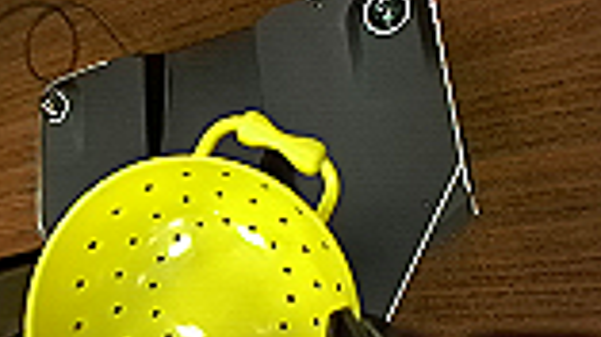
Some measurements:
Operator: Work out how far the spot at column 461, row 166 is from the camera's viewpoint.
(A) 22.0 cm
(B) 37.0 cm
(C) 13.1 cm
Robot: B
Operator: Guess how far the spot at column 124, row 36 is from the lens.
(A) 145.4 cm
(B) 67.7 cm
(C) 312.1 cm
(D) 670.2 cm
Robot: B
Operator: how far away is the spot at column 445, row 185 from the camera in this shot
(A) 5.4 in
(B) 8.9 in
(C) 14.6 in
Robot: C
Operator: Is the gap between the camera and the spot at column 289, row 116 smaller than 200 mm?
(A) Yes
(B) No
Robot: B
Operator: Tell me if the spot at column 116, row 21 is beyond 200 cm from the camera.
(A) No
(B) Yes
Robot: A
